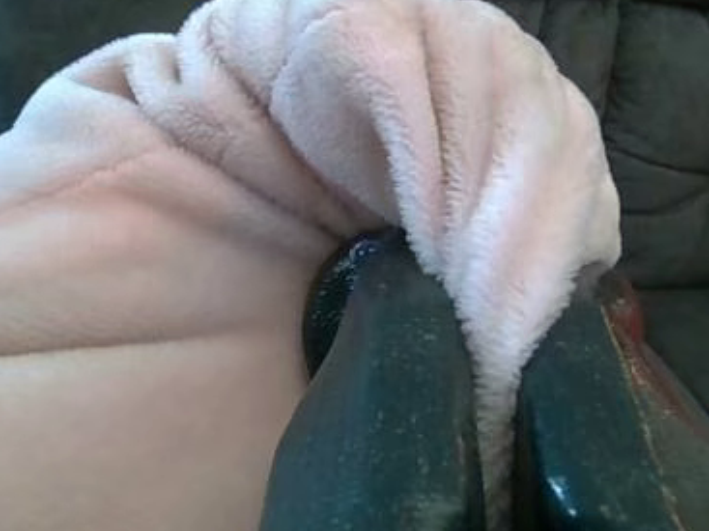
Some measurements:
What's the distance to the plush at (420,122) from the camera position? In this image, the depth of the plush at (420,122) is roughly 82 mm.
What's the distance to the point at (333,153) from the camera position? In this image, the depth of the point at (333,153) is roughly 95 mm.
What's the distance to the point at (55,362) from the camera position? In this image, the depth of the point at (55,362) is roughly 93 mm.
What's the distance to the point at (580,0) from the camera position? In this image, the depth of the point at (580,0) is roughly 769 mm.
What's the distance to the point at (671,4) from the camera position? In this image, the depth of the point at (671,4) is roughly 794 mm.
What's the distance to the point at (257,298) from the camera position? In this image, the depth of the point at (257,298) is roughly 108 mm.
